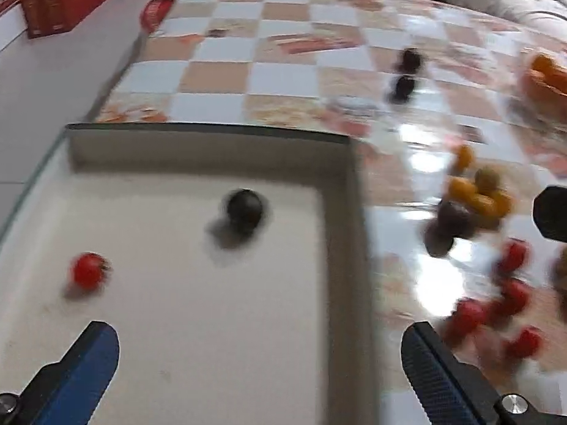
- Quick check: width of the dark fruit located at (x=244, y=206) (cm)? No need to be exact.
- 2cm
